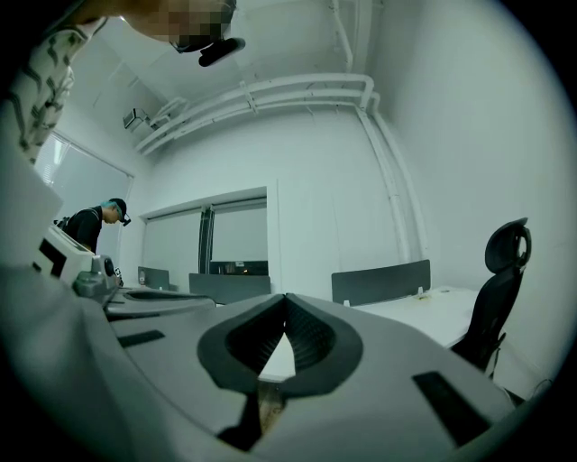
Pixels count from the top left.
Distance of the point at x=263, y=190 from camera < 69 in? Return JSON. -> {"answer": true}
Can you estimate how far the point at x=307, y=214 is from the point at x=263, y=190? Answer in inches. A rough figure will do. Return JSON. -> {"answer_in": 19}
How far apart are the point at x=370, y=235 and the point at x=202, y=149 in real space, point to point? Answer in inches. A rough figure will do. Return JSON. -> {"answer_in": 85}
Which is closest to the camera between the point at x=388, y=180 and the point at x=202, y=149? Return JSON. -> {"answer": "point at x=388, y=180"}
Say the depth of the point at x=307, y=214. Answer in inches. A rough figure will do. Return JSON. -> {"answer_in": 43}
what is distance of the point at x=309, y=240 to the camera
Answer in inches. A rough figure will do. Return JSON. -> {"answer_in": 42}
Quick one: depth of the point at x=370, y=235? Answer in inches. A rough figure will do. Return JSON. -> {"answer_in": 39}
